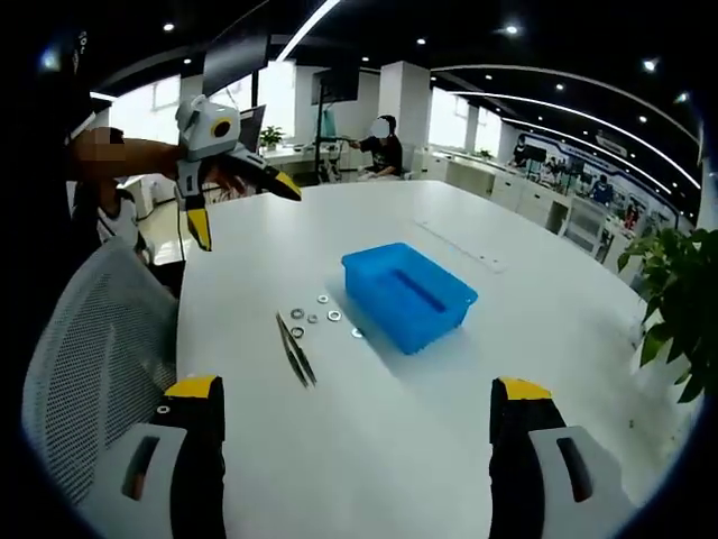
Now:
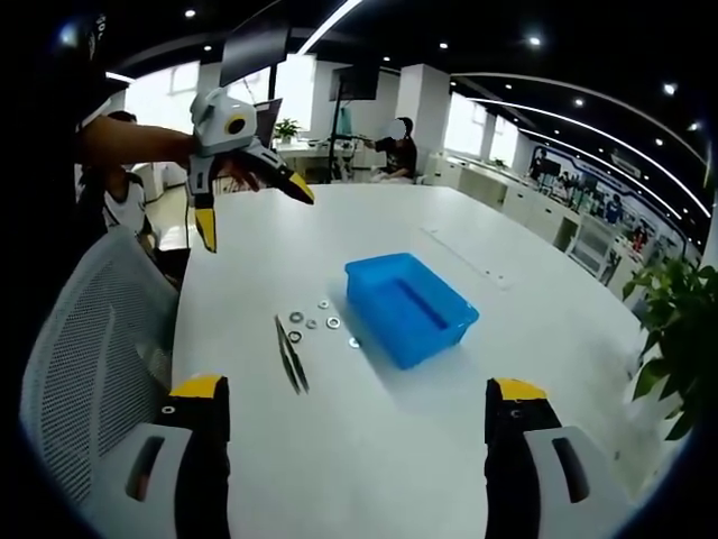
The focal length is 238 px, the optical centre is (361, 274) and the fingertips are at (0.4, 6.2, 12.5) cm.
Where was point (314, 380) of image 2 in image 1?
[320, 372]
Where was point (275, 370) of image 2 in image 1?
[281, 366]
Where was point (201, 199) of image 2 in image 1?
[192, 201]
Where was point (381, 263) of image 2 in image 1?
[377, 254]
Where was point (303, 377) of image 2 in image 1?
[310, 371]
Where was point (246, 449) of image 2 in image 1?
[248, 449]
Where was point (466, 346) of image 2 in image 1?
[467, 327]
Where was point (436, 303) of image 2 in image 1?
[435, 289]
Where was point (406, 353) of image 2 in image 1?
[409, 338]
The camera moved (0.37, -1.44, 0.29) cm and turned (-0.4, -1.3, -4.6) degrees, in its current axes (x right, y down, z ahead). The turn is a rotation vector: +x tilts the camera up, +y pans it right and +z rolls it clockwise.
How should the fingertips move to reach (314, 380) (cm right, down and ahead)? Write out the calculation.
In image 1: (320, 372)
Lens distortion: too large to triangulate
Estimated depth ~ 24.2 cm
Right of the camera ~ -5.2 cm
Down from the camera ~ 11.7 cm
From the fingertips = (right, down, depth) - fingertips = (-5.2, 11.7, 24.2) - (0.4, 6.2, 12.5) = (-5.6, 5.5, 11.7) cm
Between the fingers? no
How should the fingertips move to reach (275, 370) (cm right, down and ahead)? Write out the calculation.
In image 1: (281, 366)
Lens distortion: too large to triangulate
Estimated depth ~ 24.3 cm
Right of the camera ~ -9.8 cm
Down from the camera ~ 10.9 cm
From the fingertips = (right, down, depth) - fingertips = (-9.8, 10.9, 24.3) - (0.4, 6.2, 12.5) = (-10.2, 4.7, 11.8) cm
Between the fingers? no
